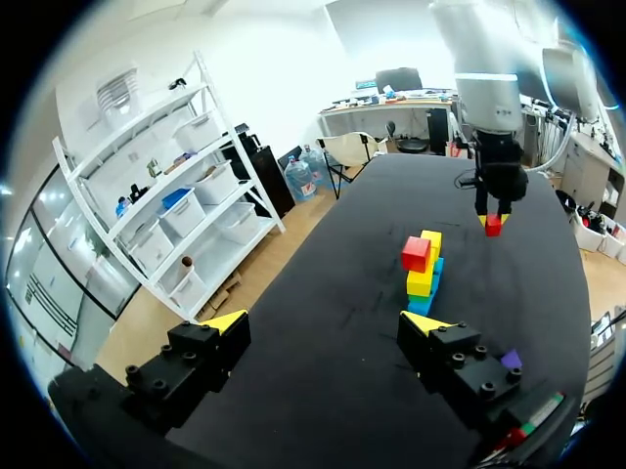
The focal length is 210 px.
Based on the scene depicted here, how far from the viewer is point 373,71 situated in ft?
6.855

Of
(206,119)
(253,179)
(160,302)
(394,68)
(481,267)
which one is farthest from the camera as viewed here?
(394,68)

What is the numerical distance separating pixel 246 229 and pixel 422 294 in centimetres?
149.2

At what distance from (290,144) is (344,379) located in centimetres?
243.1

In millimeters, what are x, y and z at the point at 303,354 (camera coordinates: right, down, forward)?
(-29, 179, 283)

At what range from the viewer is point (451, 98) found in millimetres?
1550

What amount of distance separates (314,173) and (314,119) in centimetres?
96.3

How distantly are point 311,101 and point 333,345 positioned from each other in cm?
285.1

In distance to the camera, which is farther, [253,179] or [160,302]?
[160,302]

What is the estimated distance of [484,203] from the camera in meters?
0.275

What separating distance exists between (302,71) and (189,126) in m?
1.960

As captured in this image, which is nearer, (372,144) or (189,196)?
(189,196)

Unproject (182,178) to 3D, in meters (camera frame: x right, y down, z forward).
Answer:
(-1.146, -0.497, 1.351)

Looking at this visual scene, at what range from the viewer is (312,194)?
6.845ft

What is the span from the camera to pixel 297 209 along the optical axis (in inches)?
79.21

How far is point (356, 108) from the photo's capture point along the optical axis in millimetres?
2070

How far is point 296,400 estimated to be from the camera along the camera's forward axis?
0.228 metres

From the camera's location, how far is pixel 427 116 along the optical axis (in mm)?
1729

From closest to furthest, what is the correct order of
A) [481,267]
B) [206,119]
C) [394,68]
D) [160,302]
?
[481,267] → [206,119] → [160,302] → [394,68]

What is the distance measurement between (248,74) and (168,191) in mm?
1466

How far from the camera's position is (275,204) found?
1.877 m

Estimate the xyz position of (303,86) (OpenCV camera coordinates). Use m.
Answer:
(-0.246, -1.991, 2.143)

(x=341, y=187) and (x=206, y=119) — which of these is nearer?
(x=206, y=119)
